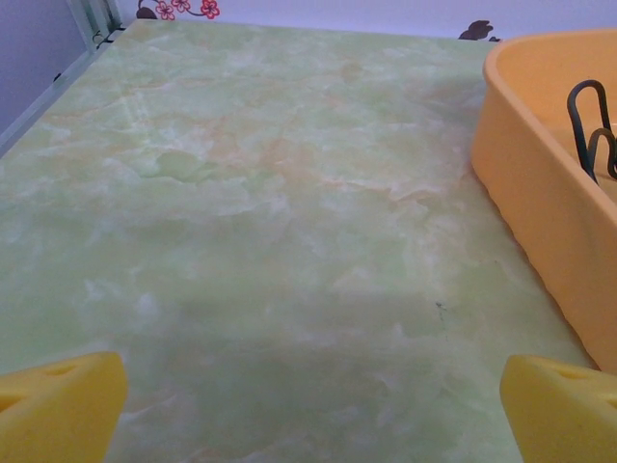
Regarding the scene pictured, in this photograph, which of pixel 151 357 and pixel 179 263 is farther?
pixel 179 263

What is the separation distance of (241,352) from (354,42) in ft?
1.002

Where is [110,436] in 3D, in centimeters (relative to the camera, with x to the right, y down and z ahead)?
(-4.8, 4.9, 9.0)

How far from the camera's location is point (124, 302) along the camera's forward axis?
0.176 meters

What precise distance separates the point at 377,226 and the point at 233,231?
0.257 feet

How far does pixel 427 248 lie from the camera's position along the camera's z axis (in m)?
0.200

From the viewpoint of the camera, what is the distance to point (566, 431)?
0.236 ft

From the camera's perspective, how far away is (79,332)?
0.545 feet

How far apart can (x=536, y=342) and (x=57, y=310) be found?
8.57 inches

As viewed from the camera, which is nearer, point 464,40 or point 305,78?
point 305,78

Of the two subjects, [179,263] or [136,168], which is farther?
[136,168]

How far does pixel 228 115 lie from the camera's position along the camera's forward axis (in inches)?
10.77

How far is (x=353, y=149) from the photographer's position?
9.86 inches

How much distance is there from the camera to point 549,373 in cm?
7.8

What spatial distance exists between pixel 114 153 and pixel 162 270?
10.4 centimetres

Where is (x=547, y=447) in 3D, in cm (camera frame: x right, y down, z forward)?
(5.0, 4.5, 7.8)

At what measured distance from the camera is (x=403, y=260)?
0.638 feet
